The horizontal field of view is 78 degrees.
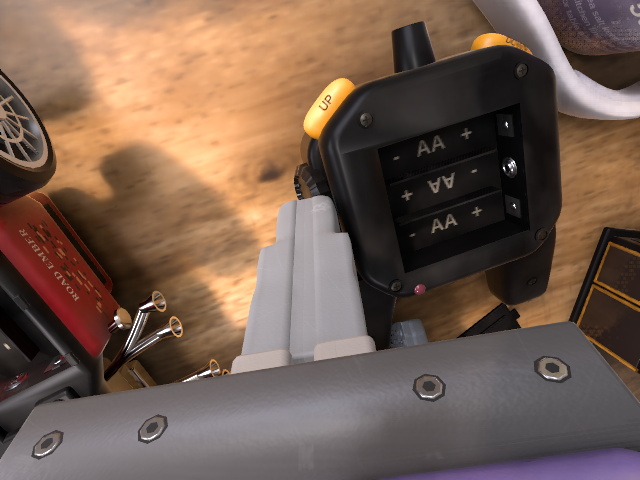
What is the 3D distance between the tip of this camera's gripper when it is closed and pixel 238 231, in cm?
4.7

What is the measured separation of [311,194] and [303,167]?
0.011 meters

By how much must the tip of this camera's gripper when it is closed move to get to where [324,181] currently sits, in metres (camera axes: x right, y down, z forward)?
(0.005, -0.018, -0.007)

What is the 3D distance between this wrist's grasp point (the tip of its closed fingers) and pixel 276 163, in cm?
4.2

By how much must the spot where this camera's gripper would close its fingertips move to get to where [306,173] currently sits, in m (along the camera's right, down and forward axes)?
(-0.002, -0.021, -0.005)

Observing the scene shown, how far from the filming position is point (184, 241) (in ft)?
0.596

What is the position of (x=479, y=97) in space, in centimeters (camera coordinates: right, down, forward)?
(5.4, -4.8, 13.4)

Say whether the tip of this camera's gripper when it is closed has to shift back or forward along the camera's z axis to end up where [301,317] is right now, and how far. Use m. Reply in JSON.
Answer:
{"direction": "back", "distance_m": 0.061}

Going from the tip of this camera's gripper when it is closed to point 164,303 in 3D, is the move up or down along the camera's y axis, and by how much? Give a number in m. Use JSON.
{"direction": "down", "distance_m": 0.028}

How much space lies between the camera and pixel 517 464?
0.049 m

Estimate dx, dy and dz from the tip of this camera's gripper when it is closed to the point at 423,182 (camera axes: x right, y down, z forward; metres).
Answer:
(0.044, -0.019, 0.004)

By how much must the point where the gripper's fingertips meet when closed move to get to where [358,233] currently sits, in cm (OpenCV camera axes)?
(1.7, 0.2, -1.1)

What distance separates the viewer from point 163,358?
19.9 cm

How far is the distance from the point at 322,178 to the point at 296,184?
0.061 ft

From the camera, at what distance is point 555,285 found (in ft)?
0.764

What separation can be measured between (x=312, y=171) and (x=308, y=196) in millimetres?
12

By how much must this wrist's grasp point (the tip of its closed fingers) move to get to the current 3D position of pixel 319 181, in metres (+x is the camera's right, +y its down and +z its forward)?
(0.003, -0.018, -0.008)

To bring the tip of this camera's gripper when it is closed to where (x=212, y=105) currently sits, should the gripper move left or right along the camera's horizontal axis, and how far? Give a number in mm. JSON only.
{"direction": "left", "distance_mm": 42}

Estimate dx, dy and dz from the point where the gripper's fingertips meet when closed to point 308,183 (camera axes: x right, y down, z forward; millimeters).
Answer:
(-1, -17, -6)

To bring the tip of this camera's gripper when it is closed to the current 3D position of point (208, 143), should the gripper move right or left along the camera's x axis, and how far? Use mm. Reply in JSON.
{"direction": "left", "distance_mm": 45}
